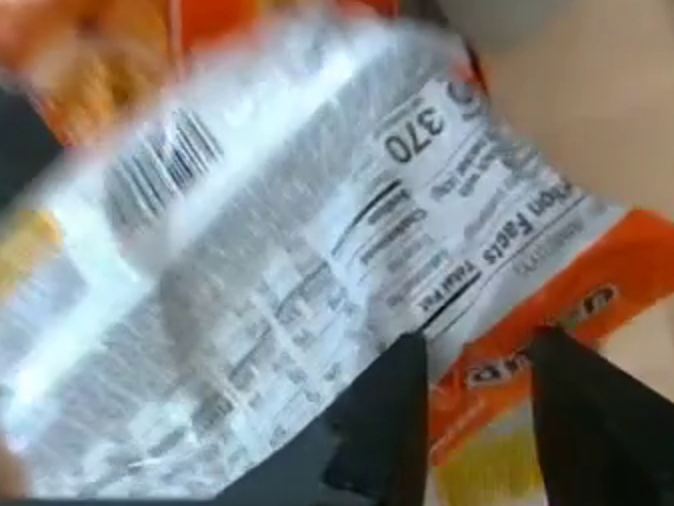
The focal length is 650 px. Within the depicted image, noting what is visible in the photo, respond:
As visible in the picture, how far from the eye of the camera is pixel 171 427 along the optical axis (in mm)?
125

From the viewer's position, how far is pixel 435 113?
0.12 m

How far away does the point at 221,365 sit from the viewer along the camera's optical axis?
125 mm

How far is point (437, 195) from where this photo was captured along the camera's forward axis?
0.372 ft

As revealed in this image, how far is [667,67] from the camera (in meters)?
0.24

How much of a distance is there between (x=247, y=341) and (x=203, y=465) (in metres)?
0.02

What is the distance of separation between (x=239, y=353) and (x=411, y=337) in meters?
0.04

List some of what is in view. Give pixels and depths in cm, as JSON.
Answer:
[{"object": "orange packet", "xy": [277, 233], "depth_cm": 12.4}]

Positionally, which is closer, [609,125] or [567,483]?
[567,483]

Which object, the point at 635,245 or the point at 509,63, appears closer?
the point at 635,245

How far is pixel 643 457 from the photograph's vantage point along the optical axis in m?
0.06

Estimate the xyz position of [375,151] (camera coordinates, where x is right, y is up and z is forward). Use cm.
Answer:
(0.7, 1.8, 11.8)

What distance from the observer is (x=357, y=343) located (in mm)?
115

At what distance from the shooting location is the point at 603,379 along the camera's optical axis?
0.267 ft

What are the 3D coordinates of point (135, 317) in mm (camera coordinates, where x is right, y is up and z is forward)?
(-38, -12, 128)

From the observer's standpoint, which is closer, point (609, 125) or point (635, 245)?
point (635, 245)

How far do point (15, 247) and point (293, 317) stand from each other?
0.06 metres

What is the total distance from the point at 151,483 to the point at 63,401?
0.079 ft
